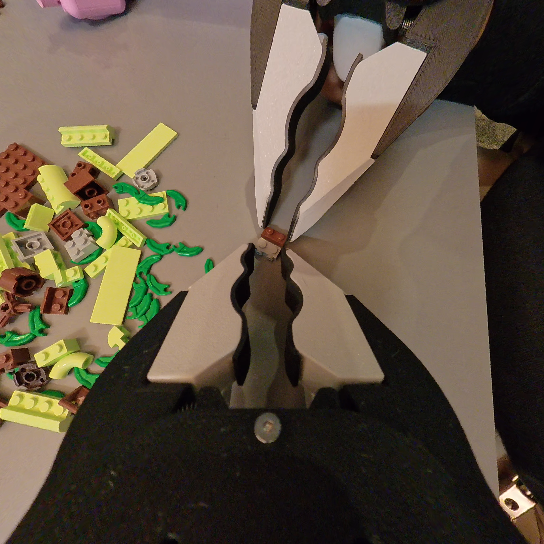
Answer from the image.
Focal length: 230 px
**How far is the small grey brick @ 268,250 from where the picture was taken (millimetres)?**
~151 mm

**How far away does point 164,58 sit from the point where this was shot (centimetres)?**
~19.0 cm

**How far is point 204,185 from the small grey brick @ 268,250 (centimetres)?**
~6.9 cm

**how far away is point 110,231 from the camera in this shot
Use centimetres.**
~14.4 cm

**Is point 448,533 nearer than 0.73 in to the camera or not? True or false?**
False

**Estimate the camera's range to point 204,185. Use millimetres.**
~166 mm

